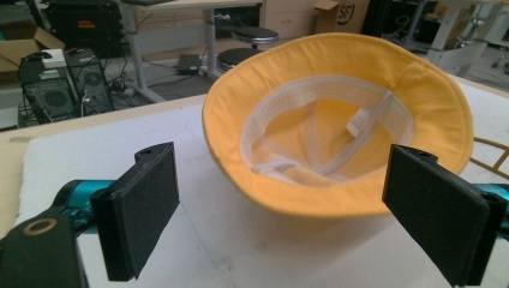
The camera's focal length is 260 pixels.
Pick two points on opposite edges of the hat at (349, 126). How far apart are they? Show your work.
Real size ~ 21.2 cm
Endpoints: (203, 126), (472, 126)
Size in the image = 472 - 203 = 269 px
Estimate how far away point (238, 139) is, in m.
0.225
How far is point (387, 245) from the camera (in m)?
0.228
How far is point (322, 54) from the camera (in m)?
0.285
